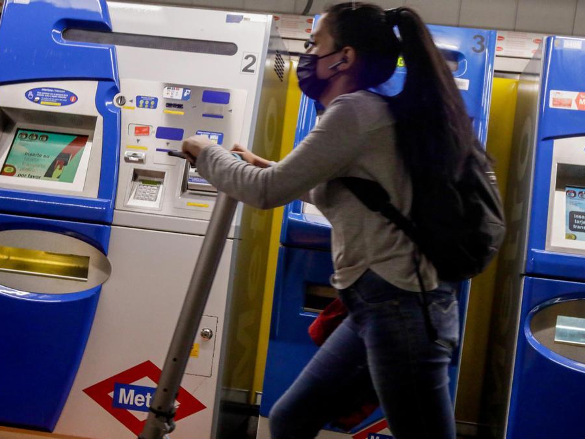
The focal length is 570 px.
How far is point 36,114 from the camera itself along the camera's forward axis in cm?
223

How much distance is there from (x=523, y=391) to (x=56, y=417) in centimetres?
169

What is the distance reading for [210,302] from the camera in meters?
2.07

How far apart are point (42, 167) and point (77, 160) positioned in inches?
5.2

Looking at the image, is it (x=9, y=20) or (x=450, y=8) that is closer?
(x=9, y=20)

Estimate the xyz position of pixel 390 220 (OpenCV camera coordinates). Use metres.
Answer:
(0.18, 0.00, 1.06)

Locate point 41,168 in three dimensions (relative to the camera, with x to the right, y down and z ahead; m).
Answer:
(-0.93, -0.19, 2.17)

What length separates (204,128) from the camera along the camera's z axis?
211 centimetres

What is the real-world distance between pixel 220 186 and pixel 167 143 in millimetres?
1016

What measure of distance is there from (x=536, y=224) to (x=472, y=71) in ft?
2.10

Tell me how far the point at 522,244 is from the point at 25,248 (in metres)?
1.86

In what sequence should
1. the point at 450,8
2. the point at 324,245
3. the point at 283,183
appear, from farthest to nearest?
1. the point at 450,8
2. the point at 324,245
3. the point at 283,183

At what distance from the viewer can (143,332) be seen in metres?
2.09

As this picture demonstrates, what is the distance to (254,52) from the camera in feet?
7.10

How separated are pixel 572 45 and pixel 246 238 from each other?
1.44 m

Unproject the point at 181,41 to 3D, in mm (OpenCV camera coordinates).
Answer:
(-424, -682, 2209)

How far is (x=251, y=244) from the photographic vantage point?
2.35 meters

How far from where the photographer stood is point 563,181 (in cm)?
208

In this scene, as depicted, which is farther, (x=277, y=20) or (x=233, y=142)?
(x=277, y=20)

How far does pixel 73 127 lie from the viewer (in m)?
2.23

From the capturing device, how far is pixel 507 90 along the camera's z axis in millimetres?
2720

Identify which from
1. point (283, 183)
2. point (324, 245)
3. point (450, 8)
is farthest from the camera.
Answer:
point (450, 8)

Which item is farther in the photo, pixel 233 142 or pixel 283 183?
pixel 233 142
